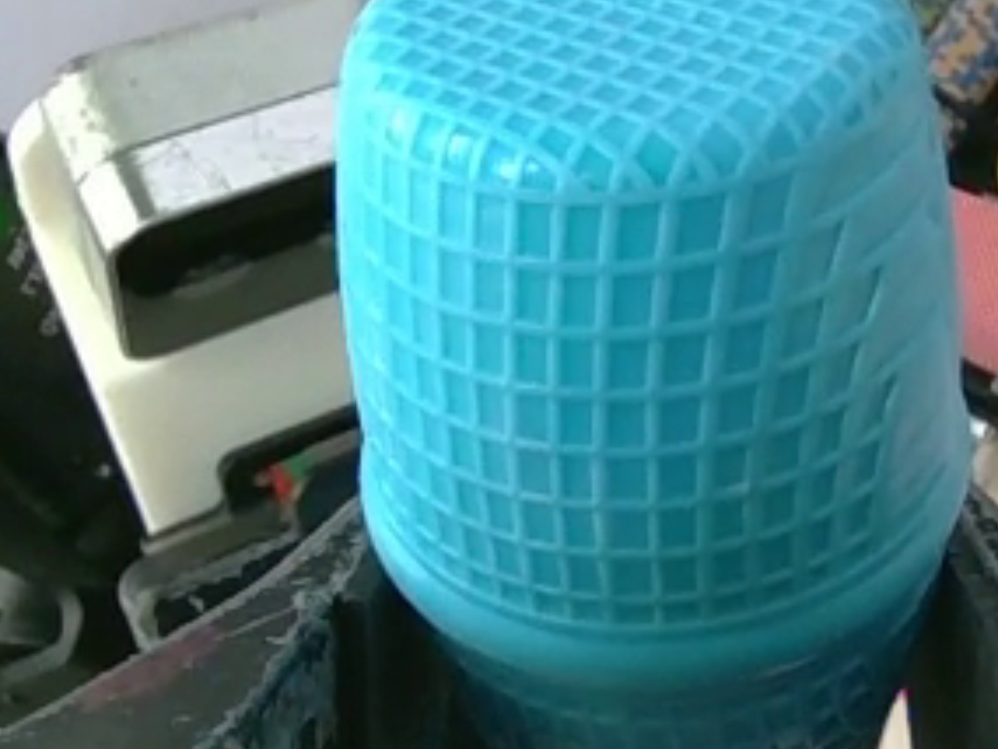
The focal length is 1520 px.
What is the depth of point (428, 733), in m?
0.12
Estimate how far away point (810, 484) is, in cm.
10.0
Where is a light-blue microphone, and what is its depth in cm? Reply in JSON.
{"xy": [635, 180], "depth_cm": 8.7}
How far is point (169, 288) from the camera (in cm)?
18.2
